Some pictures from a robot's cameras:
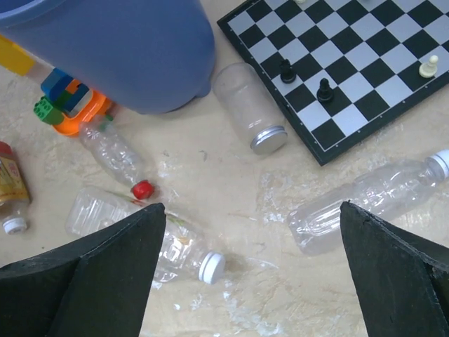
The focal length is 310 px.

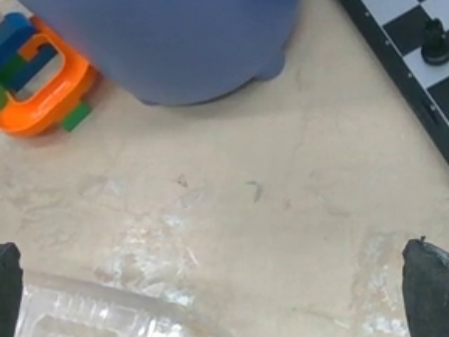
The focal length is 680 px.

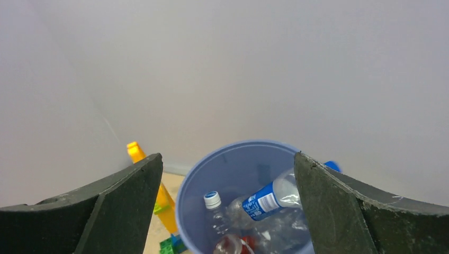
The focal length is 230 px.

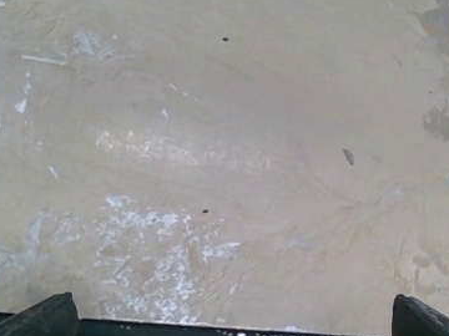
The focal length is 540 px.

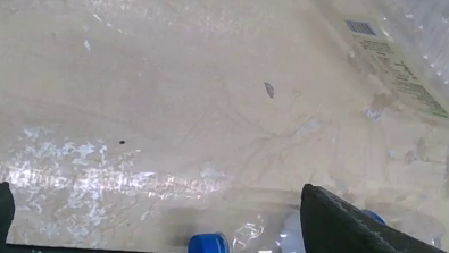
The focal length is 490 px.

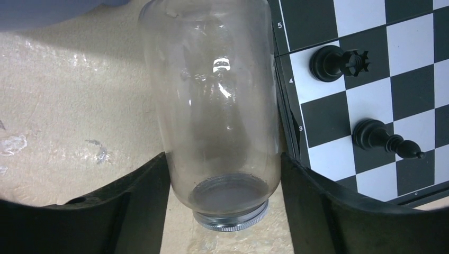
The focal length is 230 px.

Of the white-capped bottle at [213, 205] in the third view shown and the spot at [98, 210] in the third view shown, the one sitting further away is the white-capped bottle at [213, 205] in the third view shown.
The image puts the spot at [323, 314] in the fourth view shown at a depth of 405 mm.
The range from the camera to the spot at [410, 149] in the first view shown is 389 mm.
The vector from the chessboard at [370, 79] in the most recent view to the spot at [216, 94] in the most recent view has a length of 122 mm.
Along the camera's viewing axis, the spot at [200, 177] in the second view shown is 582 mm out.
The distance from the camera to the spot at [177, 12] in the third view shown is 470 mm.
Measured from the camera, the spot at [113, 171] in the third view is 864 mm away.
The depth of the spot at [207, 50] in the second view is 519 mm.
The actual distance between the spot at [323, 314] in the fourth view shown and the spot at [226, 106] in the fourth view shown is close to 175 mm.
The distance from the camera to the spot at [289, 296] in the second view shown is 509 mm.
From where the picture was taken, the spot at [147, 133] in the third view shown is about 785 mm away.
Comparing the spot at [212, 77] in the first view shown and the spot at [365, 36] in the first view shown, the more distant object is the spot at [212, 77] in the first view shown.
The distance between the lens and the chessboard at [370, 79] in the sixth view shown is 166 mm.
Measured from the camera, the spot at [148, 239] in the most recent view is 100 mm away.
